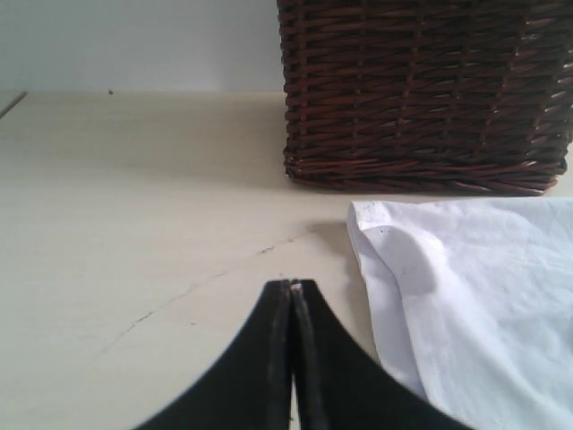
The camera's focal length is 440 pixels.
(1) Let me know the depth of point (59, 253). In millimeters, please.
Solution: About 378 millimeters
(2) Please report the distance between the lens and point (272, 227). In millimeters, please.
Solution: About 405 millimeters
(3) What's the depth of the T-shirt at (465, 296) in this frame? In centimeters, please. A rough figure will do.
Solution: About 33 centimeters
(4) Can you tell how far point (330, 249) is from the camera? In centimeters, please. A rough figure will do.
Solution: About 38 centimeters
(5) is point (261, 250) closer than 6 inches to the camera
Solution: Nope
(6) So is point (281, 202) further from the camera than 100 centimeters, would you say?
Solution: Nope
